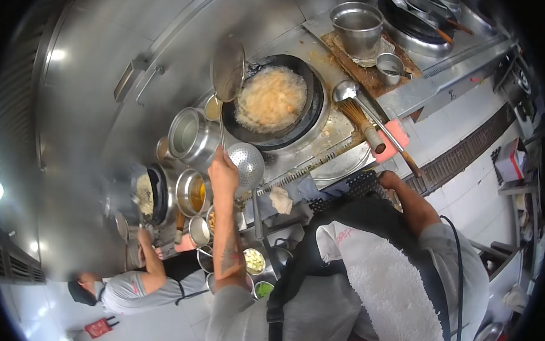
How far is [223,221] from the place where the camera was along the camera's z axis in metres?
0.423

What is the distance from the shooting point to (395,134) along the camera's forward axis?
1.975 feet

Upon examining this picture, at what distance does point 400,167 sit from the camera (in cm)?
123.7

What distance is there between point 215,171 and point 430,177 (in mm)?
1570

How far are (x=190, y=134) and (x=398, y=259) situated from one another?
116.7 cm

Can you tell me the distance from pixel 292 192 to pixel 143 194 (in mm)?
1265

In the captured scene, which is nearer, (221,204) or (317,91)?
(221,204)

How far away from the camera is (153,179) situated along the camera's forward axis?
115.1 cm

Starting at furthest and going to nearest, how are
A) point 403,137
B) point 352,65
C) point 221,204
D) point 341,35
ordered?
point 352,65 → point 341,35 → point 403,137 → point 221,204

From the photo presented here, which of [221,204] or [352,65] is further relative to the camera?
[352,65]

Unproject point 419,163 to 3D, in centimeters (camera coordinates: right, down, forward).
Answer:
(118.5, -7.4, 117.0)

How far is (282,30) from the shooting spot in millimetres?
997

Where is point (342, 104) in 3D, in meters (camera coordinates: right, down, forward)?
(0.315, -0.299, 0.773)

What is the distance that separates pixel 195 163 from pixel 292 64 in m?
0.810

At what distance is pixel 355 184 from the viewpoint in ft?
4.570

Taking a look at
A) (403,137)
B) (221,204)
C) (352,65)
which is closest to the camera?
(221,204)

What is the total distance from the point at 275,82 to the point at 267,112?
0.149 m

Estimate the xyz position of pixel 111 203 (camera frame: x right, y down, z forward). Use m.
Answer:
(-1.594, 0.300, 1.336)

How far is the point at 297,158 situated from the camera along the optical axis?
88.2 cm

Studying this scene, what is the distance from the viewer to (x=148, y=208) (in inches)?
48.99

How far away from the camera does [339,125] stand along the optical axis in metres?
0.791

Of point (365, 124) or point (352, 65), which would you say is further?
point (352, 65)

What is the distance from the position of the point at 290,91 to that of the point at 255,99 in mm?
164
